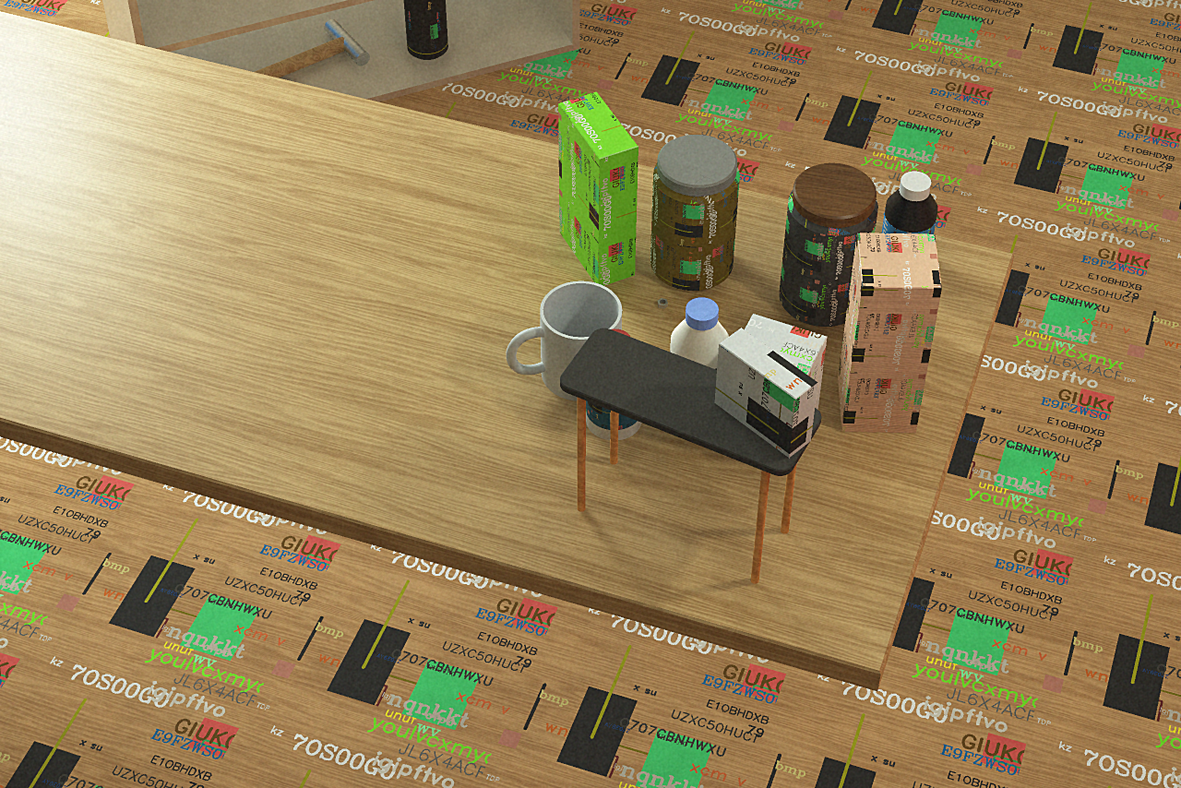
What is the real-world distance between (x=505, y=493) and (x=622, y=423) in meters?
0.130

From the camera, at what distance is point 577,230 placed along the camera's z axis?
2.137 metres

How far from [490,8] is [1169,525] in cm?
150.9

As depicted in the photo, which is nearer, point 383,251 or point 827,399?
point 827,399

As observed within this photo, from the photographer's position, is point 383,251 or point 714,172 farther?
point 383,251

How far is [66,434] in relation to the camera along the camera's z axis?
200.1 cm

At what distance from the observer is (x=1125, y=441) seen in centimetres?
303.9

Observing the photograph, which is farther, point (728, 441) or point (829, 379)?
point (829, 379)

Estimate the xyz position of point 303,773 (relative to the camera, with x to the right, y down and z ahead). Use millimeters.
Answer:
(-363, 479, 2658)

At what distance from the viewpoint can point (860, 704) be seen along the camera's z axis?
273.2 centimetres

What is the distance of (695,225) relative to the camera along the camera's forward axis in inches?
81.09

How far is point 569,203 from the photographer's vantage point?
6.989 feet

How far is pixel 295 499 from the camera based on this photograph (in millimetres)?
1948

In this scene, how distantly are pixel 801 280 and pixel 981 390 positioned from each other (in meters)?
1.115

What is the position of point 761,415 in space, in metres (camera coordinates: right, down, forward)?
(0.143, 0.018, 1.760)

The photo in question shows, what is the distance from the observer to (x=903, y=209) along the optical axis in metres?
2.088

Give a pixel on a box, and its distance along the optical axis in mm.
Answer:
(888, 331), 1904 mm

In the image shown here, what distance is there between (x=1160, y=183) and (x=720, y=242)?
1558mm
